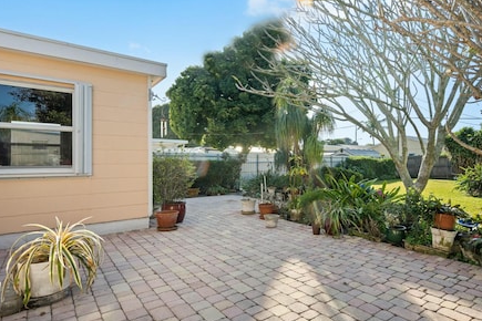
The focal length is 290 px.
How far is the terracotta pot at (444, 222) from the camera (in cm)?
419.9
